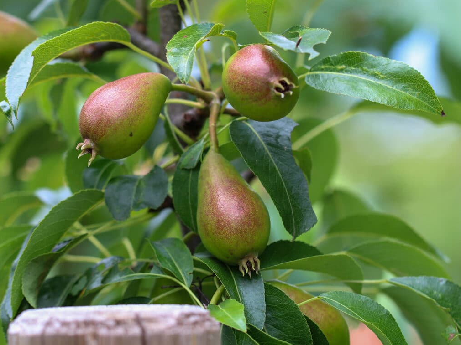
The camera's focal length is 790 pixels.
From the viewpoint of this photo, the serrated leaf at (374, 80) is 37.0 cm away.
Between the serrated leaf at (374, 80) and the pear at (230, 215), the distance is 9.2 cm.
The spot at pixel (268, 132) and the spot at pixel (196, 124) sit about 6.2 cm from each other.
The range from the camera to the pear at (230, 215) is 36.6 cm.
The 3D distance between the spot at pixel (102, 130) and the spot at pixel (204, 222) comes to 6.5 cm.
The spot at pixel (196, 124) is at a depth of 45.6 cm.
